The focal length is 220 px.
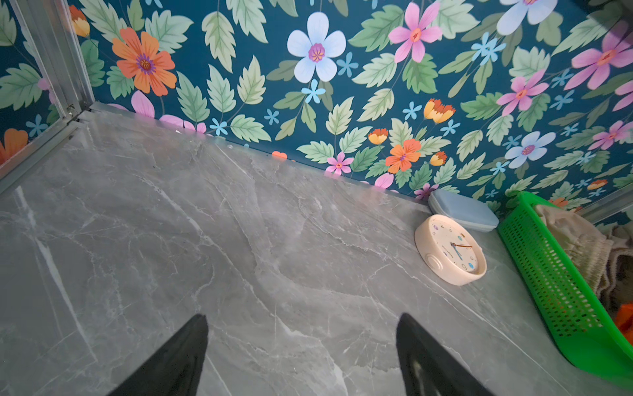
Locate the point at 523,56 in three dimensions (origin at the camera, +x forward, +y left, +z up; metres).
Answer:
(0.354, -0.353, 0.215)

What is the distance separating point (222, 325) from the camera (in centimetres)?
23.3

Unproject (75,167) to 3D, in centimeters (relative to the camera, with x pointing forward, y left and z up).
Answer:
(27.9, 28.9, 3.9)

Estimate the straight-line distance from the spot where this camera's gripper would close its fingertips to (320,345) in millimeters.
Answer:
195

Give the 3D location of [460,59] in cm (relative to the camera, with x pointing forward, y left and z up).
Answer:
(35.4, -25.3, 21.2)

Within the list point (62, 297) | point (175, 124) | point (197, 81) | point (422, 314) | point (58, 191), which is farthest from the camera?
point (175, 124)

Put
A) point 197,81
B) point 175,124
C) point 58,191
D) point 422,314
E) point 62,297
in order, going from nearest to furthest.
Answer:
1. point 62,297
2. point 58,191
3. point 422,314
4. point 197,81
5. point 175,124

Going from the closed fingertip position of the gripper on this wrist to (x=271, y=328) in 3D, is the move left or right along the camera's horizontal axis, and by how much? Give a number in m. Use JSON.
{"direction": "left", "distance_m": 0.035}

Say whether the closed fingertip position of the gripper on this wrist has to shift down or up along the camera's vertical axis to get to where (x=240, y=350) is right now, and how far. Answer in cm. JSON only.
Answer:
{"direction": "down", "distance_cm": 9.2}

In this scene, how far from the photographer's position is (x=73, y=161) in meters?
0.284

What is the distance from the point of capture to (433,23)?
321 millimetres

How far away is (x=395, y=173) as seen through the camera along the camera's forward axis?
0.512 m

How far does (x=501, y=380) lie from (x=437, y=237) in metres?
0.205

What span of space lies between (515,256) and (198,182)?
2.218ft

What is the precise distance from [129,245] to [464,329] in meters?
0.478

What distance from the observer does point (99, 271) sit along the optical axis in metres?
0.223

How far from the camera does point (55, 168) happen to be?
10.62 inches

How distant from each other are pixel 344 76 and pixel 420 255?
329 millimetres

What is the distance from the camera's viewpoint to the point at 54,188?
0.256 metres

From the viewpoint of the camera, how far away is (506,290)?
0.442 meters

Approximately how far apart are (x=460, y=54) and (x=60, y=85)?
62.5cm

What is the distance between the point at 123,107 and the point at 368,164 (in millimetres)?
476

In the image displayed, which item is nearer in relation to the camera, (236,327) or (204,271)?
(236,327)

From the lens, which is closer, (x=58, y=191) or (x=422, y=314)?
(x=58, y=191)

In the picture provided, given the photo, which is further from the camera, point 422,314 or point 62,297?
point 422,314

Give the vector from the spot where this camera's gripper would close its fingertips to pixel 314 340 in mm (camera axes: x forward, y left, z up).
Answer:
(162, -13, -101)

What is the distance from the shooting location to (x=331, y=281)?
31.1cm
